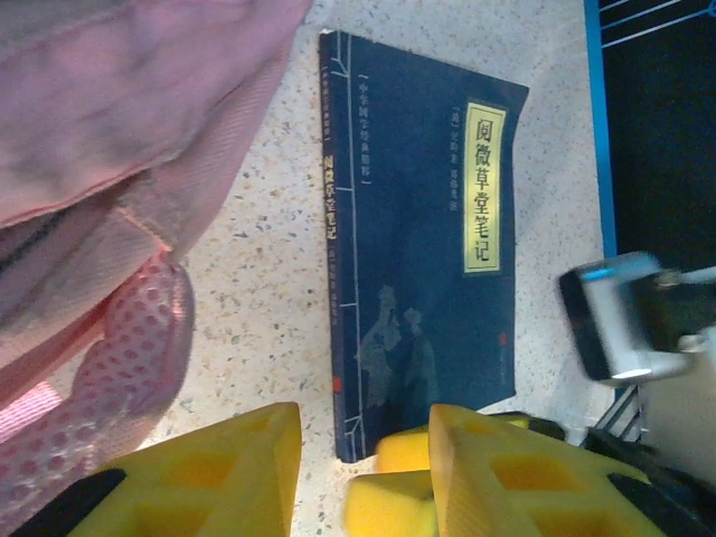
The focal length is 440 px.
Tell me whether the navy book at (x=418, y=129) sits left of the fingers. no
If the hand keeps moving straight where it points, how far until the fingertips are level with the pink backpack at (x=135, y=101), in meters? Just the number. 0.076
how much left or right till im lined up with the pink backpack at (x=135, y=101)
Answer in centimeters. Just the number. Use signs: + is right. -7.3
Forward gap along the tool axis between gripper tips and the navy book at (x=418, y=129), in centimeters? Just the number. 15.7
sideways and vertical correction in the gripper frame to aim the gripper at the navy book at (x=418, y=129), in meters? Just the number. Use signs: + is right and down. 0.026, -0.036
